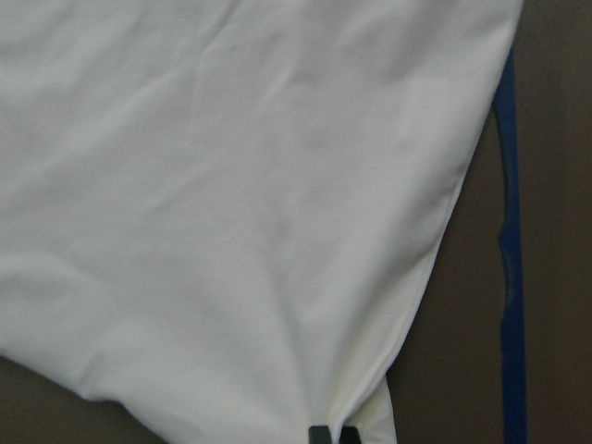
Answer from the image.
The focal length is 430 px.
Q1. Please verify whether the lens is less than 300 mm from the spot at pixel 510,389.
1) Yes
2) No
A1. 1) Yes

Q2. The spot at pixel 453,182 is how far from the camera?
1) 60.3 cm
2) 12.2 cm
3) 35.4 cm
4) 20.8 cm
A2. 4) 20.8 cm

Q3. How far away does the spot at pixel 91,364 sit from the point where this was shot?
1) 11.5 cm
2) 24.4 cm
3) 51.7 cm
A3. 2) 24.4 cm

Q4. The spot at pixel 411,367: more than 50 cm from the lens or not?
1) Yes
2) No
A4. 2) No

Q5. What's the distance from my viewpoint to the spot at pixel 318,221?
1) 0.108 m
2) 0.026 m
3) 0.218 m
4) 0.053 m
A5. 3) 0.218 m

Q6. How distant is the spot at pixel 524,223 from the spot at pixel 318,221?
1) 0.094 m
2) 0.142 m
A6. 1) 0.094 m

